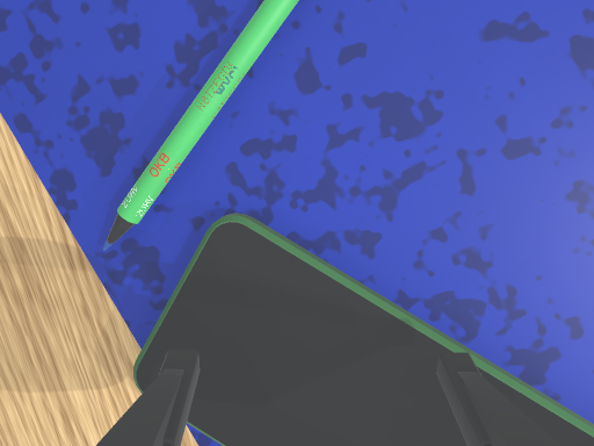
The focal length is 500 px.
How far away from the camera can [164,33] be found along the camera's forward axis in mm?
162

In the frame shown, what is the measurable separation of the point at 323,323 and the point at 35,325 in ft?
0.36

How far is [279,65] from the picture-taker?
159 millimetres

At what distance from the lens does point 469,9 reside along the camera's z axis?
148mm

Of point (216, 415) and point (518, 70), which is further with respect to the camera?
point (216, 415)

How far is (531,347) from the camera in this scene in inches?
6.33

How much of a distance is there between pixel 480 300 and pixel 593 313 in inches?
1.35

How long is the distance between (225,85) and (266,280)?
0.206ft

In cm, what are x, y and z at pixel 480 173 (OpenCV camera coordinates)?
(5.7, -1.5, 15.5)

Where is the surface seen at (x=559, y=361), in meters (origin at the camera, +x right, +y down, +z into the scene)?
(0.085, 0.045, 0.160)

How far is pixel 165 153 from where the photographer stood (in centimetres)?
16.0

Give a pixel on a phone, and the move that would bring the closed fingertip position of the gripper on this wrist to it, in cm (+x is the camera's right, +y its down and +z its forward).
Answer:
(314,353), offset (0.0, 0.4, 2.3)

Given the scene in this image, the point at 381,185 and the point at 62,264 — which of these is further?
the point at 62,264

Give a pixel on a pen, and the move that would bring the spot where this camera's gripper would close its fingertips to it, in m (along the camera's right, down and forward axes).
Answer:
(200, 114), offset (-0.037, -0.073, 0.017)

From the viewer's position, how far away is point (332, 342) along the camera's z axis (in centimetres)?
16.1

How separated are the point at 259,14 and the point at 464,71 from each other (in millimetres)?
64

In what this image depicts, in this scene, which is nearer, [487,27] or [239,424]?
[487,27]

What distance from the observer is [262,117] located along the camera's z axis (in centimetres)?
16.2

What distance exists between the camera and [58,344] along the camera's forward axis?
0.19 meters
